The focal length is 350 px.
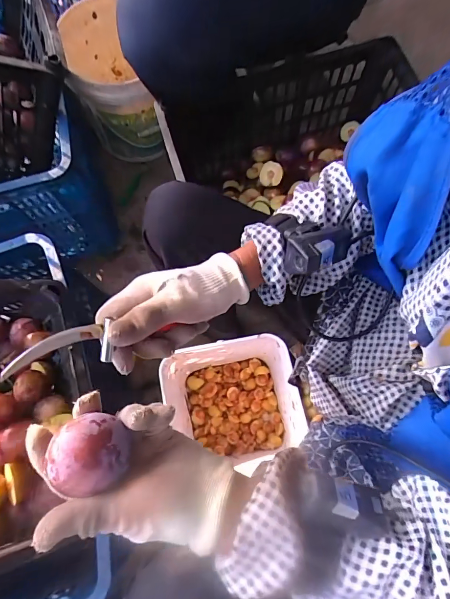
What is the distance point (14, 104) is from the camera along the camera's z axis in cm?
60.6

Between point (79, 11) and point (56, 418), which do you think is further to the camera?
point (79, 11)

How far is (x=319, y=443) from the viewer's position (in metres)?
0.433

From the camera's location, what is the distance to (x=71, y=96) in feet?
2.458

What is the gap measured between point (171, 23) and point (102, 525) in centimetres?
64.6

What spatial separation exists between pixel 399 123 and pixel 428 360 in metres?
0.191

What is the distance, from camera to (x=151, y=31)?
534mm

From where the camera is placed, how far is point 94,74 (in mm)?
968

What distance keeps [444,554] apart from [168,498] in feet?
0.717

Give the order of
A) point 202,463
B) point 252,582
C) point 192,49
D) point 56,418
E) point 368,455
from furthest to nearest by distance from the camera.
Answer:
point 192,49
point 56,418
point 368,455
point 202,463
point 252,582

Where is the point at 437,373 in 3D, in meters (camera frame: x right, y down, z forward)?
(0.166, 0.058, 0.277)

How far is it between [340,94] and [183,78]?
15.18 inches

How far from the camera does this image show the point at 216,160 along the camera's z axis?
86.5 centimetres

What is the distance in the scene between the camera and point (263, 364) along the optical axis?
2.564 ft

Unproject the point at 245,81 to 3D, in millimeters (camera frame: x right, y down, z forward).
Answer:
(42, -447, 726)

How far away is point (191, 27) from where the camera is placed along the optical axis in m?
0.548

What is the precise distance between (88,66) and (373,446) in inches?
42.88

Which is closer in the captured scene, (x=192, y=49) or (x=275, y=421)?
(x=192, y=49)

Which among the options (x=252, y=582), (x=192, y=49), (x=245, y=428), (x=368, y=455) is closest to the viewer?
(x=252, y=582)

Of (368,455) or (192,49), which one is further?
(192,49)

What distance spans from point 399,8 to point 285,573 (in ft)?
5.209

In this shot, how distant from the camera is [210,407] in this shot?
0.765 metres

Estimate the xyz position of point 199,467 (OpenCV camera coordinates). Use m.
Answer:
(-0.020, 0.131, 0.275)
